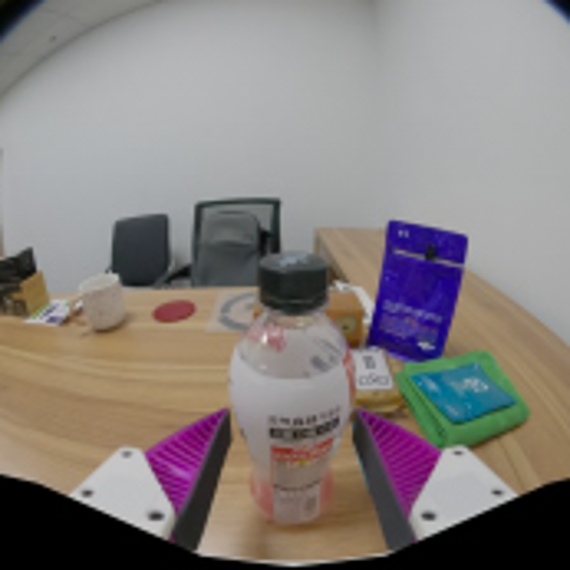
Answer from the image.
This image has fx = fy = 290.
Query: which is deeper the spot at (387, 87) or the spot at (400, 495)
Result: The spot at (387, 87)
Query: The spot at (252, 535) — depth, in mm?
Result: 163 mm
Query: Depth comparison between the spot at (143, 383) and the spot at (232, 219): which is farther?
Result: The spot at (232, 219)
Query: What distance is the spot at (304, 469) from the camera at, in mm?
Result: 135 mm
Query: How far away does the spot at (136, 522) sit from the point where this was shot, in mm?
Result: 51 mm
